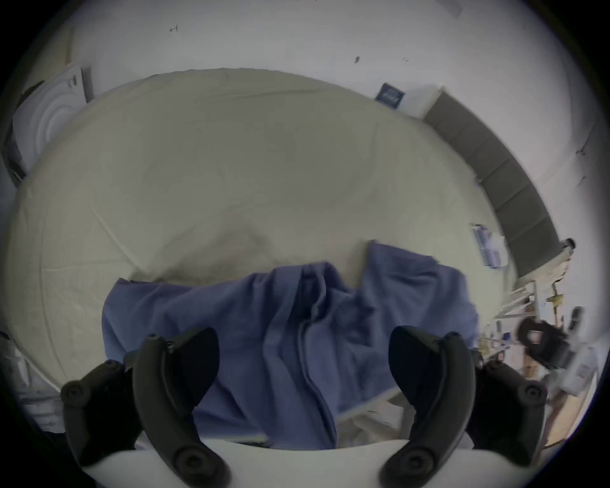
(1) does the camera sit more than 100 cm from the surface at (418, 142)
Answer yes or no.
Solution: No.
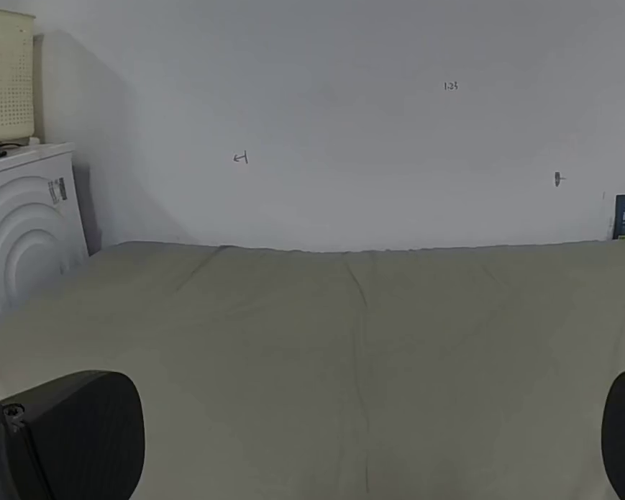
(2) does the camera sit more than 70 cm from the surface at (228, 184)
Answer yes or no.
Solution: Yes.
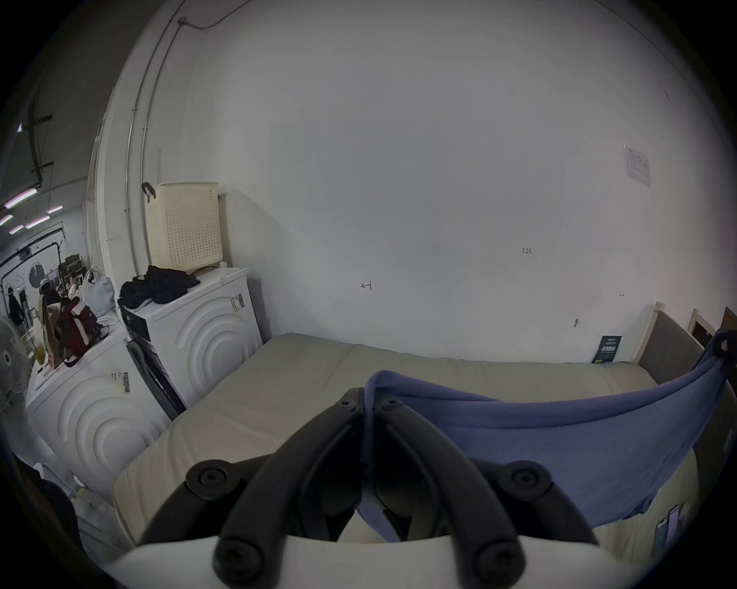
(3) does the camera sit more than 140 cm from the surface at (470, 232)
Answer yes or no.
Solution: No.
